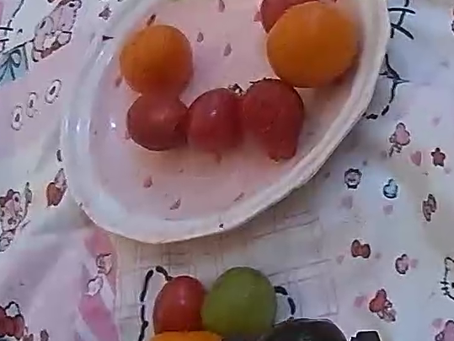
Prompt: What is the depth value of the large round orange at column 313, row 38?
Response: The camera is separated from the large round orange at column 313, row 38 by 22.3 cm.

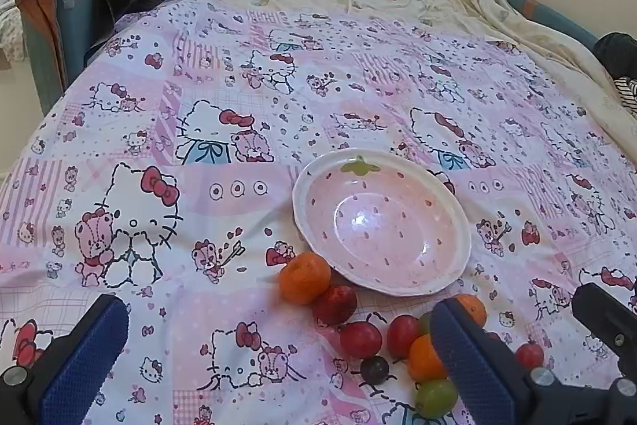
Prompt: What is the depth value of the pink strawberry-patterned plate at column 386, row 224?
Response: The camera is separated from the pink strawberry-patterned plate at column 386, row 224 by 37.9 cm.

